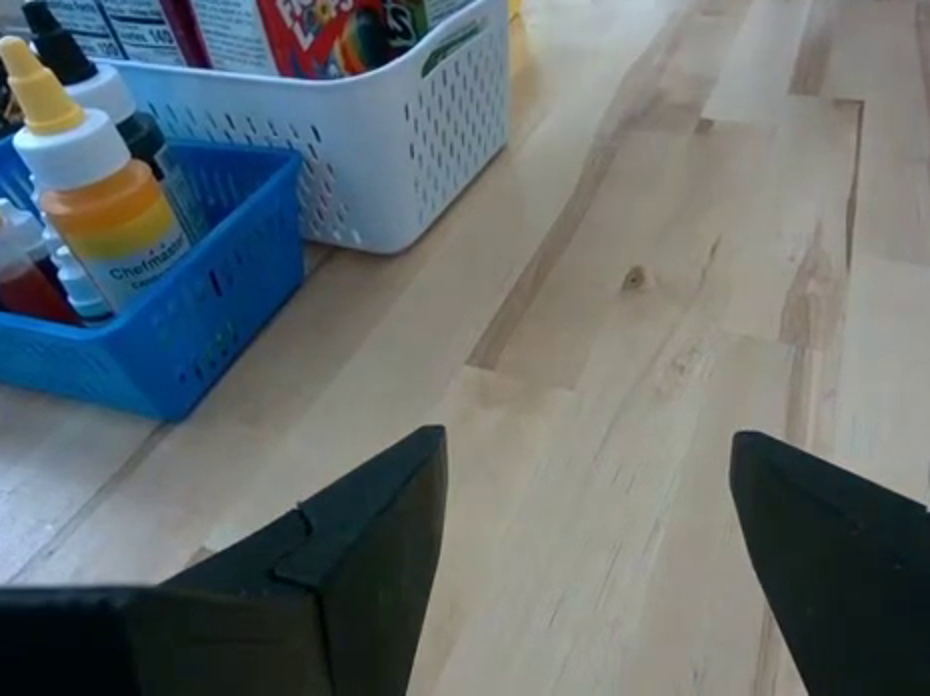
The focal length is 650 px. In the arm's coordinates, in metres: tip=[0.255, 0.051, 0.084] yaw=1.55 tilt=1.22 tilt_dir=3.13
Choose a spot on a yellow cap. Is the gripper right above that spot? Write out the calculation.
Yellow cap: pixel (53, 113)
Going straight down, the gripper lands at: (585, 673)
Gap right in the picture: about -0.150 m
Gap up in the picture: about 0.118 m
Picture right, in the arm's axes = (cos(yaw), sin(yaw)) = (cos(1.55), sin(1.55)) = (0.021, 1.000)
Picture up, in the arm's axes = (-sin(yaw), cos(yaw)) = (-1.000, 0.021)
Move = gap right * picture right + gap up * picture up = -0.150 * (0.021, 1.000) + 0.118 * (-1.000, 0.021) = (-0.121, -0.148) m
Target = tip + move = (0.255, 0.051) + (-0.121, -0.148) = (0.134, -0.097) m
Length of the move = sqrt((-0.121)^2 + (-0.148)^2) = 0.191 m
Lined up (within 0.02 m)? 0.191 >= 0.02, so no
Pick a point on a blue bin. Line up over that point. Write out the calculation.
Blue bin: pixel (141, 365)
Going straight down, the gripper lands at: (585, 673)
Gap right in the picture: about -0.138 m
Gap up in the picture: about 0.082 m
Picture right, in the arm's axes = (cos(yaw), sin(yaw)) = (cos(1.55), sin(1.55)) = (0.021, 1.000)
Picture up, in the arm's axes = (-sin(yaw), cos(yaw)) = (-1.000, 0.021)
Move = gap right * picture right + gap up * picture up = -0.138 * (0.021, 1.000) + 0.082 * (-1.000, 0.021) = (-0.085, -0.136) m
Target = tip + move = (0.255, 0.051) + (-0.085, -0.136) = (0.170, -0.085) m
Length of the move = sqrt((-0.085)^2 + (-0.136)^2) = 0.160 m
Lined up before the move (within 0.02 m)? 0.160 >= 0.02, so no
